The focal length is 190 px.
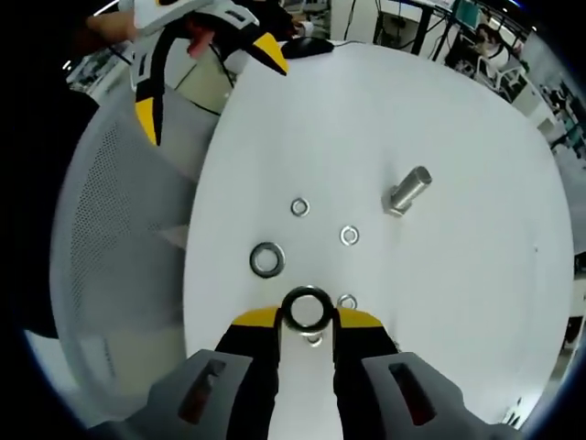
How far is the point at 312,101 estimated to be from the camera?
236 millimetres

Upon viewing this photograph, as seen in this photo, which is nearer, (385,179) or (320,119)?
(385,179)

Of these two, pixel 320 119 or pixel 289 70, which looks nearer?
pixel 320 119

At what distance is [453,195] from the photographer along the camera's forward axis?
0.19m

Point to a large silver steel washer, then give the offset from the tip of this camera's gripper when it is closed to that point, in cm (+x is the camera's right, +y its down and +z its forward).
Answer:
[306,310], offset (0.2, 1.9, 4.8)

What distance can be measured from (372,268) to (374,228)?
40 mm

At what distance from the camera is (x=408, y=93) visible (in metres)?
0.24

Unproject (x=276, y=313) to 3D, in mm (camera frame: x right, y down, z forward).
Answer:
(-12, 46, 94)

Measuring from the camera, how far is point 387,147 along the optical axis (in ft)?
0.69

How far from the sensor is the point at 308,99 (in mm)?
237

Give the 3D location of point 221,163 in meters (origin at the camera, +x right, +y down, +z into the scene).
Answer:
(-0.098, -0.076, 0.219)

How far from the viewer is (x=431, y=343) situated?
0.493 feet

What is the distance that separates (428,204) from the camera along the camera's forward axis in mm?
189

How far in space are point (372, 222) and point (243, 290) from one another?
0.15 meters

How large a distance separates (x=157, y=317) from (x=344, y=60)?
1.646 ft

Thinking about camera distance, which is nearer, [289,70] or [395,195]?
[395,195]

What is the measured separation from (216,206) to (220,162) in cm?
5.9

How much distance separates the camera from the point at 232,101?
0.821 feet
